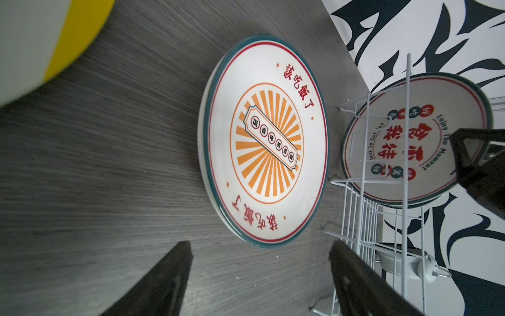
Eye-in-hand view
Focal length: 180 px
Prompt: How far away along the pointing direction is the orange sunburst plate at [265, 142] from the gripper fingertips in cm? Return JSON.
Response: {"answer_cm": 11.4}

Prompt: Find the left/right offset of the orange sunburst plate at [265, 142] relative to the tips of the gripper. I need it in cm. Return JSON. Use signs: + is right.
Response: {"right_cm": 0.9}

